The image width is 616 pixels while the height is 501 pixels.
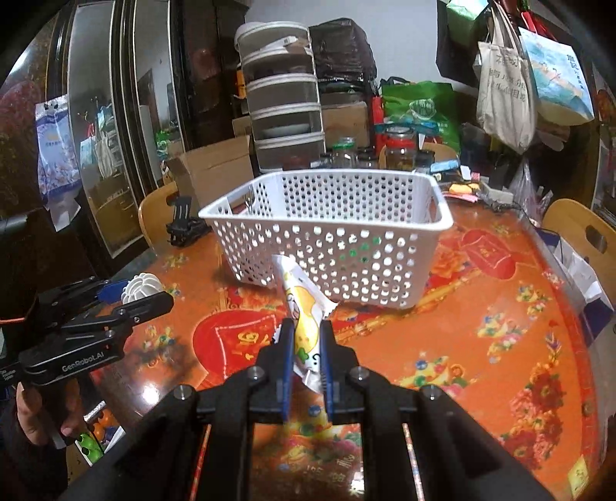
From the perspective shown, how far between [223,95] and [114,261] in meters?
1.047

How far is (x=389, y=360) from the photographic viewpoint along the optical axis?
22.2 centimetres

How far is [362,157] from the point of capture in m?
0.577

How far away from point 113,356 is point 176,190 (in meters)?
0.789

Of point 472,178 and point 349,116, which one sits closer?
point 472,178

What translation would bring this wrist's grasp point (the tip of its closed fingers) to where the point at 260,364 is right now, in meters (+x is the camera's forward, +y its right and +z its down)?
(-0.044, -0.019, 0.002)

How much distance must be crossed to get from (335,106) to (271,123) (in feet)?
1.428

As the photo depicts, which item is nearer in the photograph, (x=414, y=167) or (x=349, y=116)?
(x=414, y=167)

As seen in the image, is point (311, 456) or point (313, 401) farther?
point (313, 401)

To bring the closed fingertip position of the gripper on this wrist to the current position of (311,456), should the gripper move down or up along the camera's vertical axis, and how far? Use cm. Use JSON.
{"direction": "down", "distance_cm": 12.5}

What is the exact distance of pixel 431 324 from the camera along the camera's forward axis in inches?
9.75

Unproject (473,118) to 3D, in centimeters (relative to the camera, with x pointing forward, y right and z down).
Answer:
(81.1, 86.9, -75.6)

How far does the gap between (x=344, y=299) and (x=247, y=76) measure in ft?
2.527

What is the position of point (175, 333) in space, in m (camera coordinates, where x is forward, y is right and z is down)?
(0.286, -0.182, 0.097)

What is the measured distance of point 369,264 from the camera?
9.15 inches

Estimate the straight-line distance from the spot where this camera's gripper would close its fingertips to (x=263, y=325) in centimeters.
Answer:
17.2

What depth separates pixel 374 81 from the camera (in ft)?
2.929

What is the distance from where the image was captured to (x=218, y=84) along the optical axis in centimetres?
98.9

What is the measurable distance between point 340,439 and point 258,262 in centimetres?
22.2

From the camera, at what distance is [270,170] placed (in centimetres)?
73.0

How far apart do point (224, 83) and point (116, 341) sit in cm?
144.9

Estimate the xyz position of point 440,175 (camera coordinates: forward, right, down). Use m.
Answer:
(0.567, 0.389, -0.256)

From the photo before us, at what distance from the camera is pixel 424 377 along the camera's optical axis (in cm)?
19.6

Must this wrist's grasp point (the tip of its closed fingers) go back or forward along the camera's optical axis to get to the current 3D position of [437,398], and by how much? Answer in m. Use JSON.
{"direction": "back", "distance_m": 0.071}

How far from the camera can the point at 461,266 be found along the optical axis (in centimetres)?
32.1

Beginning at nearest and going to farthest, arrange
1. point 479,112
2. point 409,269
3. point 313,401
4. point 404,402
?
point 404,402, point 313,401, point 409,269, point 479,112

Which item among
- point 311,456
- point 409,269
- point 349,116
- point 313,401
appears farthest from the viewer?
point 349,116
